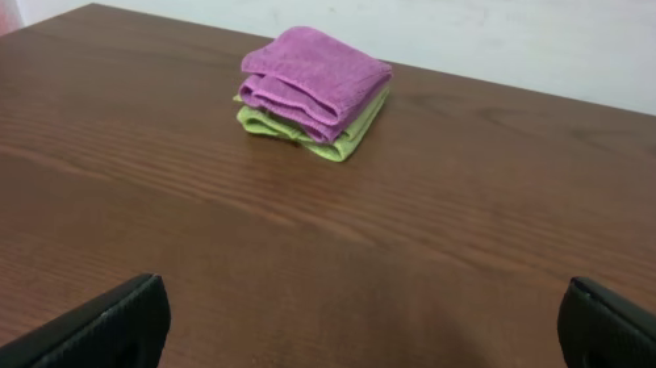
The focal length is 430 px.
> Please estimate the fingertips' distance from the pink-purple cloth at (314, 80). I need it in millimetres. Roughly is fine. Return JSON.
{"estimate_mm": 308}
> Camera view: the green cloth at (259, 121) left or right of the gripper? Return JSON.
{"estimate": "left"}
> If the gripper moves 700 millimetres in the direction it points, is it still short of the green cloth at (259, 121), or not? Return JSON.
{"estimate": false}
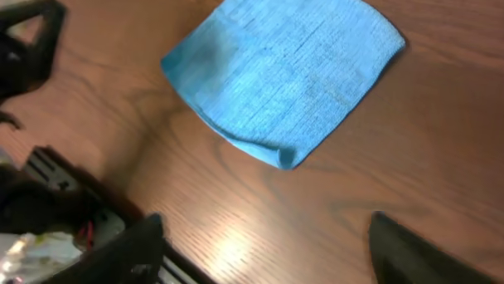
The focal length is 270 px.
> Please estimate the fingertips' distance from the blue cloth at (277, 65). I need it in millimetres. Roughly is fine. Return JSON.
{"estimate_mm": 343}
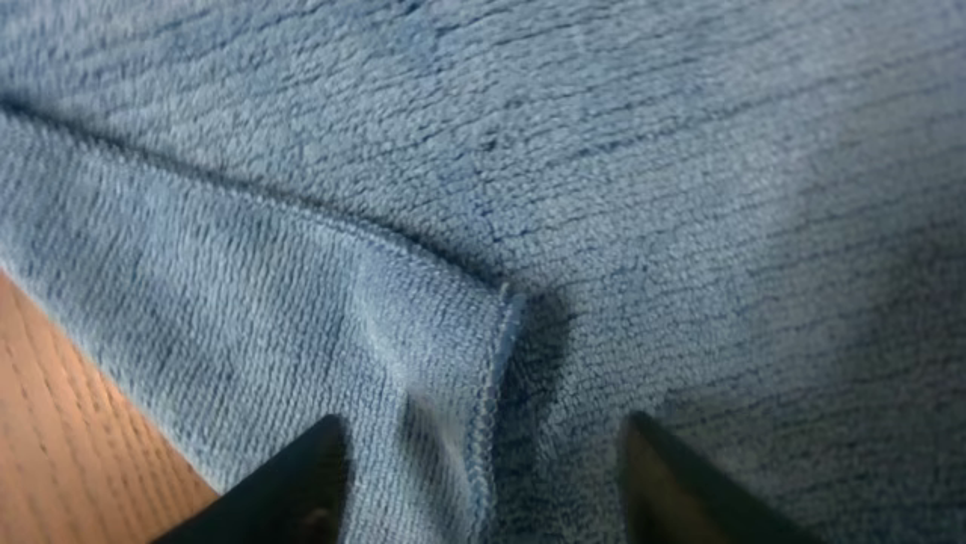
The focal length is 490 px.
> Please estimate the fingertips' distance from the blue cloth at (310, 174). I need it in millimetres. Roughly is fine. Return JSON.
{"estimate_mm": 76}
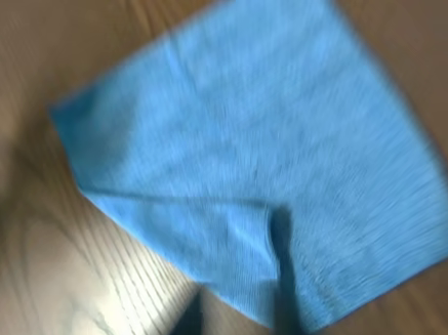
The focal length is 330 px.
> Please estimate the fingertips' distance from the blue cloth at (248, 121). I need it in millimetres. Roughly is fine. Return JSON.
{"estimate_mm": 226}
